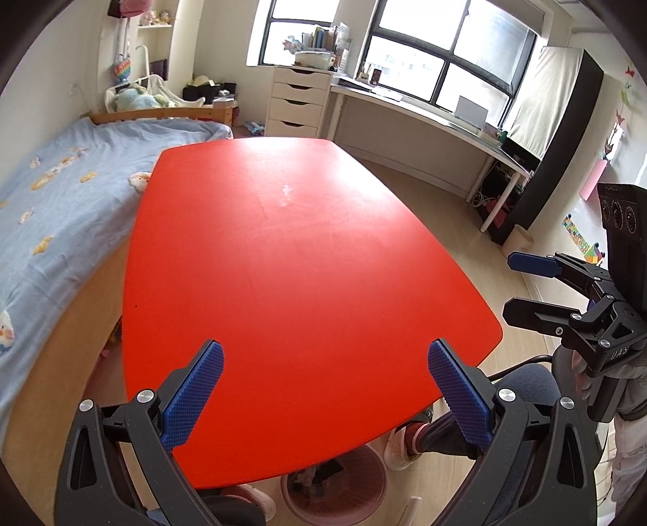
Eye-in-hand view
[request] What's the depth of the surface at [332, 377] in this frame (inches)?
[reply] Maybe 9 inches.
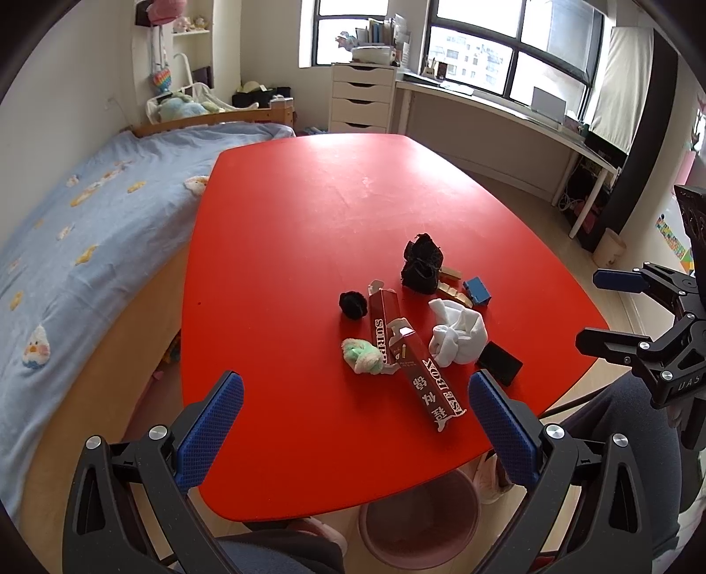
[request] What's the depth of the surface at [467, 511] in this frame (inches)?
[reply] Maybe 14 inches.
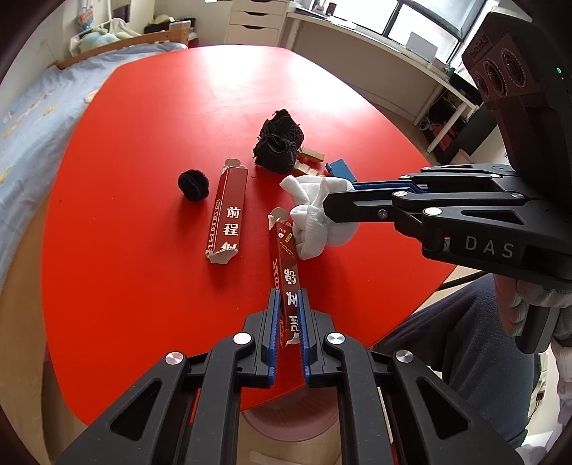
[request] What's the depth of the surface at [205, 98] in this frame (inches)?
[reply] Maybe 10 inches.
